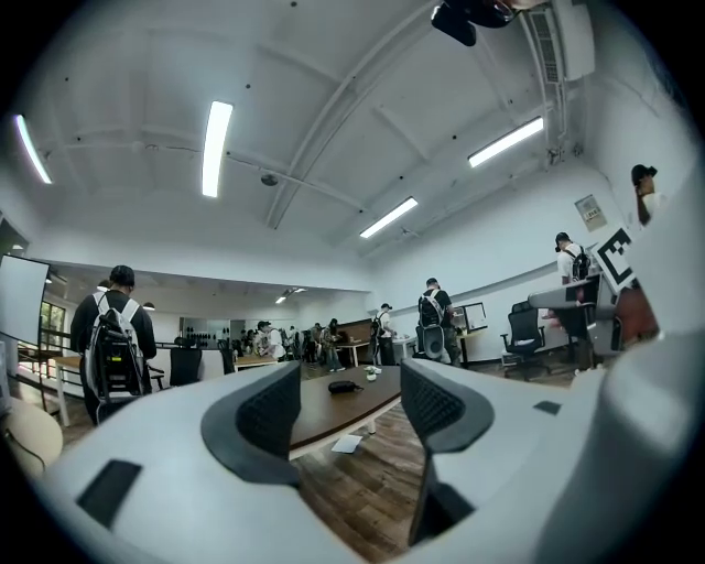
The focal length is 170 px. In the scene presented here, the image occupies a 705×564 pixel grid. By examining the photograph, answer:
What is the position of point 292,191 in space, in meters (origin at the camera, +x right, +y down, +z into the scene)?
(-0.984, -1.506, 2.525)

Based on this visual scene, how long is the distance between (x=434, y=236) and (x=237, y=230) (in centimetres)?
416.8

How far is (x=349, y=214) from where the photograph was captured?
3431mm

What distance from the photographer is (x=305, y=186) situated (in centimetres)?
248.7

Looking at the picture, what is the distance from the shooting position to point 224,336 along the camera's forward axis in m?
4.45

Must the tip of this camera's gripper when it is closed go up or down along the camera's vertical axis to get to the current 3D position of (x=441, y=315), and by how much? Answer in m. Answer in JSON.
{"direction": "down", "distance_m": 0.466}

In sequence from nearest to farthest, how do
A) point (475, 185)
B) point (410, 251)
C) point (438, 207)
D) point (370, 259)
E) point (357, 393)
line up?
point (357, 393)
point (475, 185)
point (438, 207)
point (410, 251)
point (370, 259)

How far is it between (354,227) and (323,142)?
2004 millimetres

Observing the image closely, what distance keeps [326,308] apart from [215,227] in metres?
4.44

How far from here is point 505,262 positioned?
2401 mm

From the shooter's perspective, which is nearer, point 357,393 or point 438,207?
point 357,393

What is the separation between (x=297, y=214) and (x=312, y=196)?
0.57 meters

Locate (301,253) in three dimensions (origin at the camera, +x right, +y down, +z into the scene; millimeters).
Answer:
(-1100, -587, 3581)

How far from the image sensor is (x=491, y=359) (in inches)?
96.16

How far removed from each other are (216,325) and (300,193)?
484.0 cm

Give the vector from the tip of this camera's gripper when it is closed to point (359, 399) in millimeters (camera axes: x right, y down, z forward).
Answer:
(39, 582, 664)

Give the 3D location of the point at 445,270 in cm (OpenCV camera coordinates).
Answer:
(203.2, -21.2, 328.6)

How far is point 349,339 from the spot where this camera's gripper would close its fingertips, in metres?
5.90

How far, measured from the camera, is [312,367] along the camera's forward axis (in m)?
5.39

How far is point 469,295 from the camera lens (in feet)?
9.56

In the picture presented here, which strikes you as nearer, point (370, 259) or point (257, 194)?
point (257, 194)

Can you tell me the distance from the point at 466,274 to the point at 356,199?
2650 mm

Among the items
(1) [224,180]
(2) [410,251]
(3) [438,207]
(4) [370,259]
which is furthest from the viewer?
(4) [370,259]

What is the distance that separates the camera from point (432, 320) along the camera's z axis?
7.483ft

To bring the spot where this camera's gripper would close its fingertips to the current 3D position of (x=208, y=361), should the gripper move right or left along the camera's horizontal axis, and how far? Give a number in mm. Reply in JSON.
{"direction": "left", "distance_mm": 2117}

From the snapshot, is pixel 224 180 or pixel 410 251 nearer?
pixel 224 180

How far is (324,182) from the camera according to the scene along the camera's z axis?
256.1 centimetres
